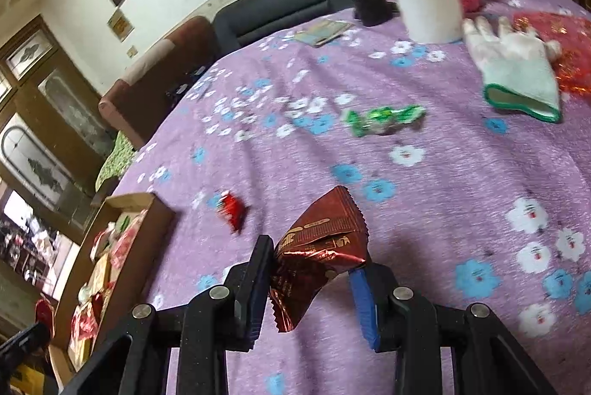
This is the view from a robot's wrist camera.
<question>Could a parallel gripper set to 1 centimeter close around the small red candy at 232,209? Write 1 for yes and 0 for no.</question>
<answer>0</answer>
<question>will need to grip the green candy at 382,120, how wide is it
Reply in plain English.</question>
<answer>About 2.3 centimeters.</answer>
<question>Work out which of the dark sofa at 287,2 and the purple flowered tablecloth at 462,213 is closer to the camera. Reply in plain English.</question>
<answer>The purple flowered tablecloth is in front.</answer>
